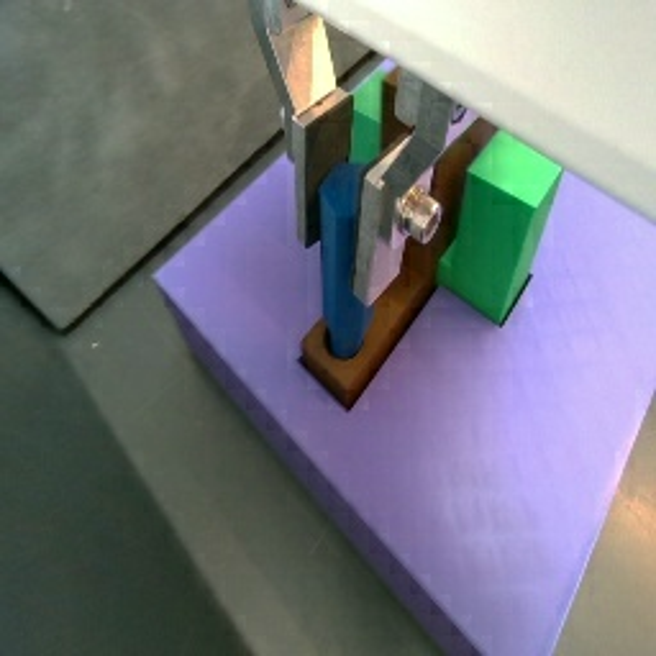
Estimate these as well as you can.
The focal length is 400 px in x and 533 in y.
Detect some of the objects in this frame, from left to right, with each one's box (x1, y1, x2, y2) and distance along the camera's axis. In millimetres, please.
purple box: [156, 159, 656, 656]; 164 mm
brown block: [302, 120, 495, 410]; 195 mm
green block: [351, 72, 384, 164]; 198 mm
green block: [438, 131, 561, 323]; 160 mm

